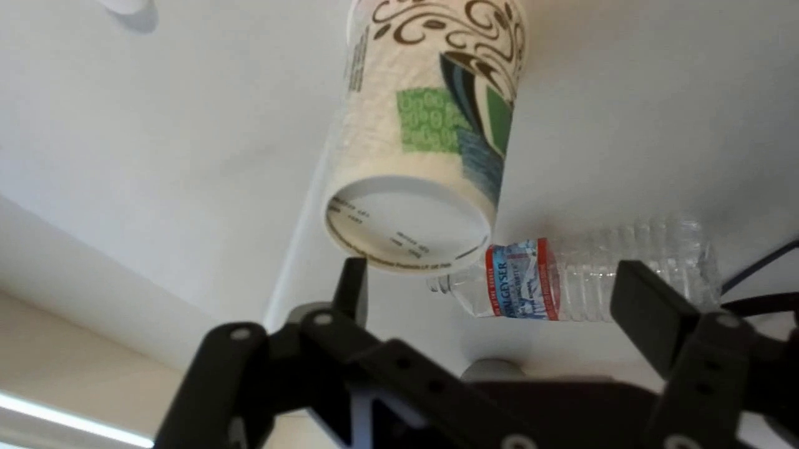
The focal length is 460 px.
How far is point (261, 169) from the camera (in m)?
0.319
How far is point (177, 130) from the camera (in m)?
0.299
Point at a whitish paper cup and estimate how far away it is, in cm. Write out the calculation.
Pixel: (437, 48)
Edge pixels: (341, 119), (507, 143)
Span in the image = √((507 - 341)² + (143 - 119)²) = 168 px
Real span ≈ 6.0 cm
Distance = focal length × real span / span in the image = 460 × 6.0 / 168 = 16.4 cm
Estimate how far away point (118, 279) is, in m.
0.506
